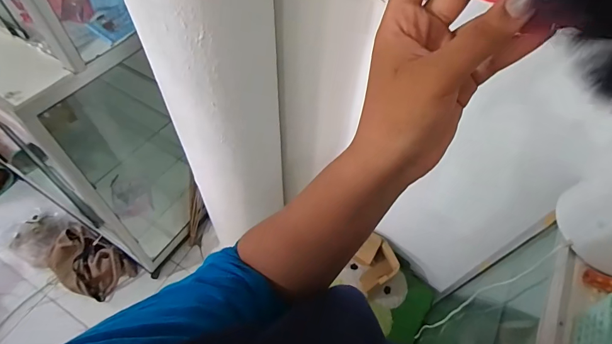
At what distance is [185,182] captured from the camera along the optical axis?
4.697ft

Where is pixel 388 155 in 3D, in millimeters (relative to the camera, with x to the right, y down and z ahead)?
(52, -10, 225)

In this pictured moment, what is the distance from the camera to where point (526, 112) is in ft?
2.351

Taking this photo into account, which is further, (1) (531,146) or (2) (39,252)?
(2) (39,252)

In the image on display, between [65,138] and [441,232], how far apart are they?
150.4 centimetres

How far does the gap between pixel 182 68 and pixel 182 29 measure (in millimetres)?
93

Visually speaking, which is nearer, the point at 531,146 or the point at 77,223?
the point at 531,146

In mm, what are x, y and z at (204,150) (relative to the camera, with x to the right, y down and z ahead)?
(-270, -56, 943)

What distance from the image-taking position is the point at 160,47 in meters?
0.675

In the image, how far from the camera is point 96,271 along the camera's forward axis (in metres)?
1.464

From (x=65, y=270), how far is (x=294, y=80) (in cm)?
133.6

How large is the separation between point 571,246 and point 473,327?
2.105 ft

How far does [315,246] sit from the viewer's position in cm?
30.1

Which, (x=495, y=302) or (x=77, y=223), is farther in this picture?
(x=77, y=223)

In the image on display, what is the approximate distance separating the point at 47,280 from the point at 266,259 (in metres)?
1.659

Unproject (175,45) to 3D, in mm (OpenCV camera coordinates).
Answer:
(-237, -231, 646)

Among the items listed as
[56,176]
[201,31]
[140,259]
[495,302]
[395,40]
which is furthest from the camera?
[140,259]

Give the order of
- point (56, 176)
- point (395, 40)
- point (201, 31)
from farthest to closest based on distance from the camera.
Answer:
point (56, 176) → point (201, 31) → point (395, 40)

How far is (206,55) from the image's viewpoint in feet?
2.164

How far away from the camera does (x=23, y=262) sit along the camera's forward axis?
1541mm

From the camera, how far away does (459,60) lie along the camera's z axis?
0.199 m

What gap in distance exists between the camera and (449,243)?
1.089 metres

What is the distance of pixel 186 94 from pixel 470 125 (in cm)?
64.7
